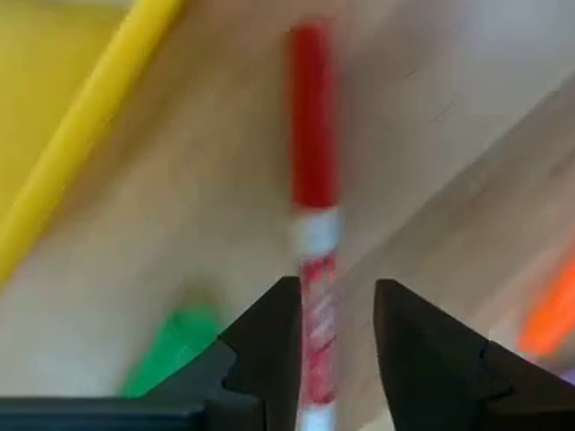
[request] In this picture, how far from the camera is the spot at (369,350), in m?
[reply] About 0.145 meters
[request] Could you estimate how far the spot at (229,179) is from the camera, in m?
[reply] About 0.132 meters
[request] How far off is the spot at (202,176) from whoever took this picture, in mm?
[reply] About 132 millimeters
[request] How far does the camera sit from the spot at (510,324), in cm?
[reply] About 14.1 centimeters
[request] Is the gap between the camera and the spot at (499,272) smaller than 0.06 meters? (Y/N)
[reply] N
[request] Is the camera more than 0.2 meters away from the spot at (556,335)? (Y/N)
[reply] N
